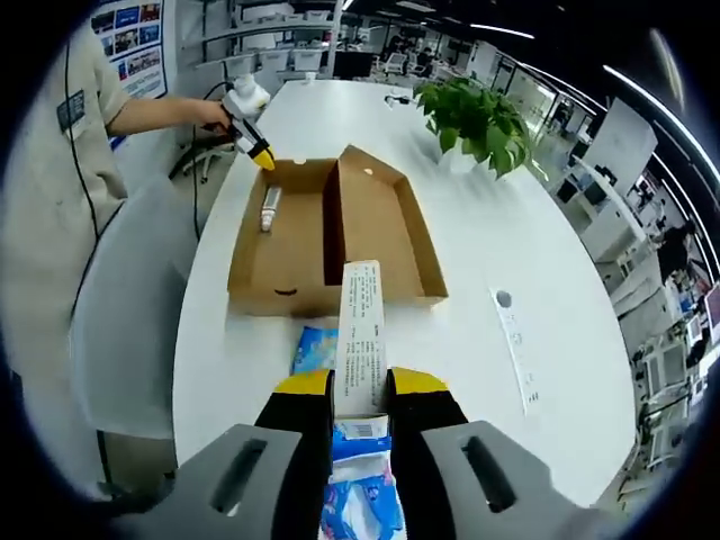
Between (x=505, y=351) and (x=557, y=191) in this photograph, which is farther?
(x=557, y=191)

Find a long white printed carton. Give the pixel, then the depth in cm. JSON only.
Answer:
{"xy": [361, 326], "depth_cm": 12.9}

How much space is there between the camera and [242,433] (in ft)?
0.170

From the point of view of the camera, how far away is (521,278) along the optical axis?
44.9 cm

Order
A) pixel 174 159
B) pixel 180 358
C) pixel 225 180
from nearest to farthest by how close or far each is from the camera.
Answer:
pixel 180 358 → pixel 225 180 → pixel 174 159

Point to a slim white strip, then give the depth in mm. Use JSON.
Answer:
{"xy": [518, 338], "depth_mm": 365}

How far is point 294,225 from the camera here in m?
0.439

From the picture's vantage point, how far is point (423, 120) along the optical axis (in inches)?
35.91

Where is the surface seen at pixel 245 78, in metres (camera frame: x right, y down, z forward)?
(-0.199, -0.323, 0.276)

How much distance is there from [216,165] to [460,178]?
6.786 feet

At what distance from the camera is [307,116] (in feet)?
2.565

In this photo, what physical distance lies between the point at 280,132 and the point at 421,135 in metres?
0.518

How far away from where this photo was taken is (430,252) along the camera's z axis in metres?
0.391

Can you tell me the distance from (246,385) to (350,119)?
90.7 centimetres

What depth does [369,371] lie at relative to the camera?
0.357 feet

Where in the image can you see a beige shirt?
(51,169)

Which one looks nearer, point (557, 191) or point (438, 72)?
point (557, 191)

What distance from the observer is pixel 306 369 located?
268 mm

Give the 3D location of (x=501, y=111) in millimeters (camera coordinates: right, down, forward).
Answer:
(360, -396, 436)

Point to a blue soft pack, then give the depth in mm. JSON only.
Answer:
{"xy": [316, 350], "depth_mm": 281}

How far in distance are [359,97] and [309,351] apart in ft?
4.045

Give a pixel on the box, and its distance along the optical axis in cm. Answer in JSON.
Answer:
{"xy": [326, 230], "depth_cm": 44.3}

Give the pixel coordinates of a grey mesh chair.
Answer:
(124, 326)
